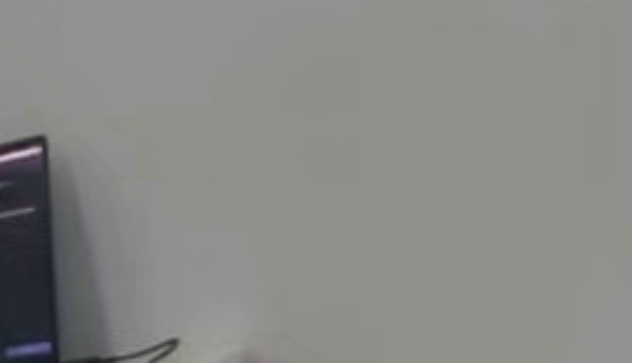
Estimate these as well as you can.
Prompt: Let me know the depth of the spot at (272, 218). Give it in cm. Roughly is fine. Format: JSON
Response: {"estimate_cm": 80}

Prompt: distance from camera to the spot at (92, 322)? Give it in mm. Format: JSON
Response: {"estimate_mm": 870}

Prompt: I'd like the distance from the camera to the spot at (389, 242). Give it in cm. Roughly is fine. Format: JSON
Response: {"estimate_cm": 76}

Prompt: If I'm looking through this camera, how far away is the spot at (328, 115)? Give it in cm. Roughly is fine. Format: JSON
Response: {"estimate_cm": 79}

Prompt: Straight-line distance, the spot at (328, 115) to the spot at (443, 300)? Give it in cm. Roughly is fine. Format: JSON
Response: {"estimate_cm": 22}

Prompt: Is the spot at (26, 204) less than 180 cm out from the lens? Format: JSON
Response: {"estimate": true}

